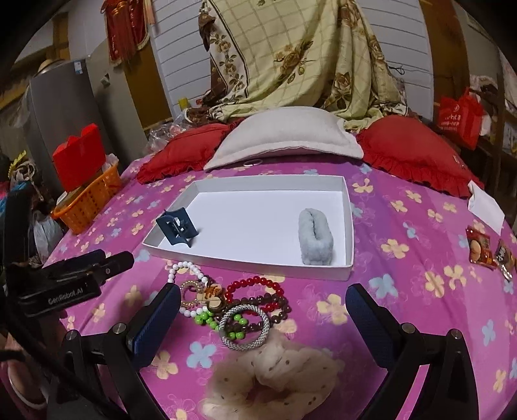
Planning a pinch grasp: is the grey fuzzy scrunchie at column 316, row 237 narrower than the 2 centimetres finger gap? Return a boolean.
false
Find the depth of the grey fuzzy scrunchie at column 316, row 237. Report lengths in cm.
approximately 24.4 centimetres
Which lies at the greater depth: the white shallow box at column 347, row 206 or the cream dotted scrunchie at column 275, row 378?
the white shallow box
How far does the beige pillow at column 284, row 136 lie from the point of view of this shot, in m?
approximately 0.464 metres
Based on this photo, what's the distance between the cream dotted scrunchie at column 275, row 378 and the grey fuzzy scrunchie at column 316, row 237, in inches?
approximately 6.7 inches
